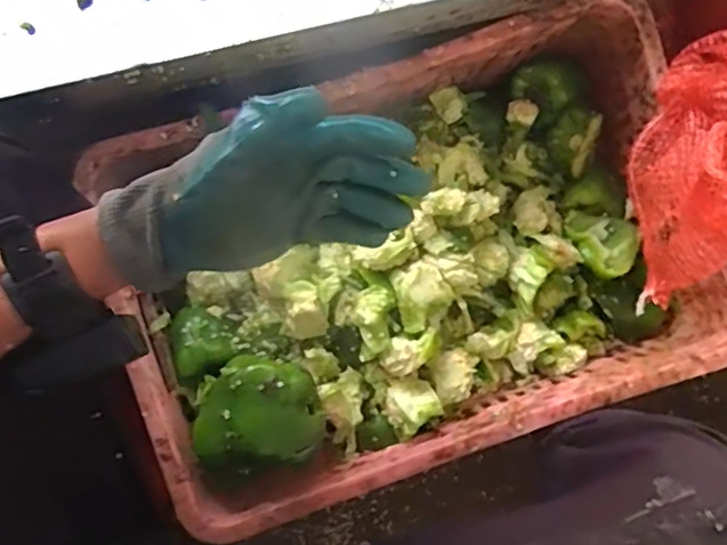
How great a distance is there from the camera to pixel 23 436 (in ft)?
1.520

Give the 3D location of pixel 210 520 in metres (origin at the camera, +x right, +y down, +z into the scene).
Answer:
(-0.124, 0.200, 0.544)

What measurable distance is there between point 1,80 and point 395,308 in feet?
1.152

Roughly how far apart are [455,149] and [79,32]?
325mm

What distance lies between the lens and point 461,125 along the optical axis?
667 millimetres

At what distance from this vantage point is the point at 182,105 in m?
0.538

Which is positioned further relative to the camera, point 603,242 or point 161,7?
point 603,242

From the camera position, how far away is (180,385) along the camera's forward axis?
587 mm

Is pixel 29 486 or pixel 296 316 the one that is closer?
pixel 29 486

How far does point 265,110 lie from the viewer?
0.364m

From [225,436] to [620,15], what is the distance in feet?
1.627

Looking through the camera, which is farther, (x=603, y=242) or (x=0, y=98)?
(x=603, y=242)

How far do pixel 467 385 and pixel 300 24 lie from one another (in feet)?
1.104

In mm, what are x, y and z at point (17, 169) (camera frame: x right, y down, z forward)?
(-230, -70, 441)

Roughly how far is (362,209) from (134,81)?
0.691 ft

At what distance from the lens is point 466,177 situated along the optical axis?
599 mm

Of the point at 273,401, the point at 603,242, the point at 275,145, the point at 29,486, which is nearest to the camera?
the point at 275,145

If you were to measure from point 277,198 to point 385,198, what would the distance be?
0.237ft

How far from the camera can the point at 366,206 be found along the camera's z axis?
44.3 centimetres

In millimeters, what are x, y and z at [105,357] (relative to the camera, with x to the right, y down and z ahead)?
(-158, 51, 409)

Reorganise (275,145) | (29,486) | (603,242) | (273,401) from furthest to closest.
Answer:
(603,242) > (273,401) > (29,486) > (275,145)

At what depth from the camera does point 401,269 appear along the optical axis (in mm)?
572

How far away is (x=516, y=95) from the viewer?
658mm
